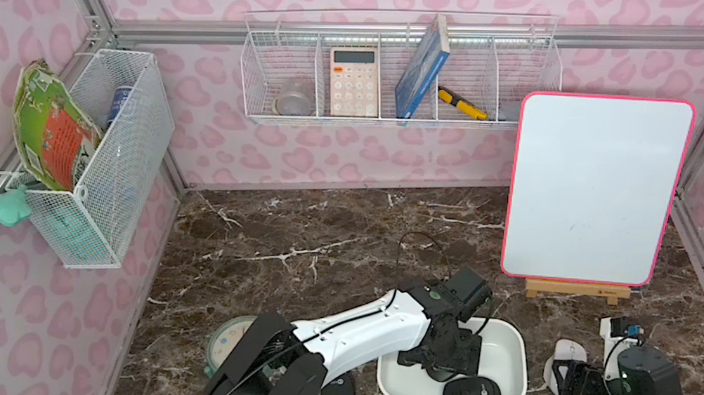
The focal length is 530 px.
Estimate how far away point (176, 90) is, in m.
1.081
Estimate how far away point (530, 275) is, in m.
1.012
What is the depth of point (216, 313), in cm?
102.7
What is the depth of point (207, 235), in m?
1.153
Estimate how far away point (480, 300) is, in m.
0.750
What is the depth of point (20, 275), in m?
0.785
